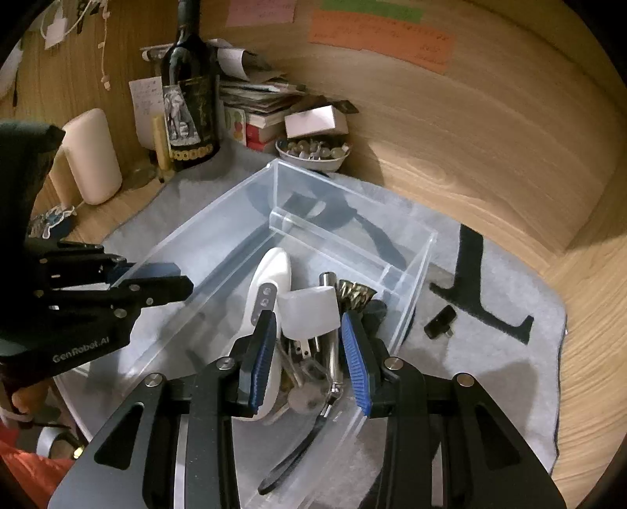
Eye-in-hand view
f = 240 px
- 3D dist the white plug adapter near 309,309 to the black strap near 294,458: 0.110 m
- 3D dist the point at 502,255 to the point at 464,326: 0.152 m
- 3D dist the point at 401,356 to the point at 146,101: 0.511 m
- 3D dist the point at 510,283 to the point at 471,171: 0.171 m
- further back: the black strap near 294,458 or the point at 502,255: the point at 502,255
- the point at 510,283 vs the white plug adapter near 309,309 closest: the white plug adapter near 309,309
